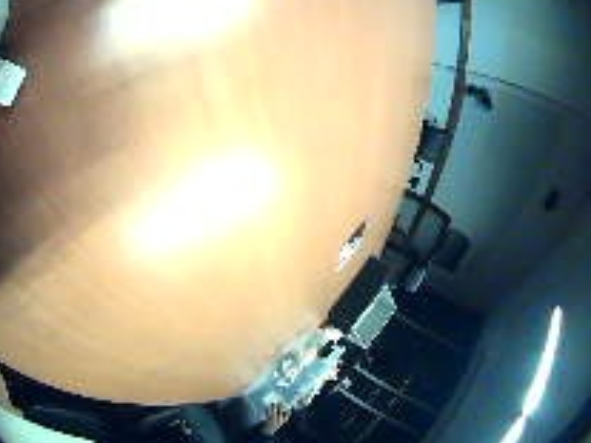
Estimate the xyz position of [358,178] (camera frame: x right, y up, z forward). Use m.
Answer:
(0.150, 0.096, 0.491)

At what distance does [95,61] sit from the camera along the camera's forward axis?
0.217 ft

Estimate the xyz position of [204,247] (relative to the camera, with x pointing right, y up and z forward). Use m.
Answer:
(-0.098, -0.031, 0.223)

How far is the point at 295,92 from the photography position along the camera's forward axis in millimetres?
205

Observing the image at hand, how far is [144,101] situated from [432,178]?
3.219 m

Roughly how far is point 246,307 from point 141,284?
0.228 metres

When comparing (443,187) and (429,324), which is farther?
(429,324)

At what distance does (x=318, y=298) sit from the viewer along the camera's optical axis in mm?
773

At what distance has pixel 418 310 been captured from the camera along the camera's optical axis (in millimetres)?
3997

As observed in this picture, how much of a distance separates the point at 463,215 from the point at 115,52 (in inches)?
140.35

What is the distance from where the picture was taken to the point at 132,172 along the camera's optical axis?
4.95 inches

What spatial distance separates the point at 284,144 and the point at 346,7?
0.700 feet

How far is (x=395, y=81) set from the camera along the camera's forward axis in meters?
0.420

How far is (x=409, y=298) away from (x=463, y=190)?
2629 mm

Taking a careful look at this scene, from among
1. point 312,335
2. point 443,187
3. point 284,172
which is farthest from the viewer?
point 443,187

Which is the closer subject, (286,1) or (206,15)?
(206,15)

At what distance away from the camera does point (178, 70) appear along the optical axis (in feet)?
0.355

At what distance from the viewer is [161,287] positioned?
205 millimetres

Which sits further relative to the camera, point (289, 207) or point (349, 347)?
point (349, 347)

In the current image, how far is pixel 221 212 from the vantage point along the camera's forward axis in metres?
0.216

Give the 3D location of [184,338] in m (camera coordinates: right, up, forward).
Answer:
(-0.160, -0.188, 0.288)

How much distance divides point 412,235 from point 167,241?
3844mm

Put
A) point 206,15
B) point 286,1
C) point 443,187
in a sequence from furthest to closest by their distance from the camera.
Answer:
point 443,187
point 286,1
point 206,15
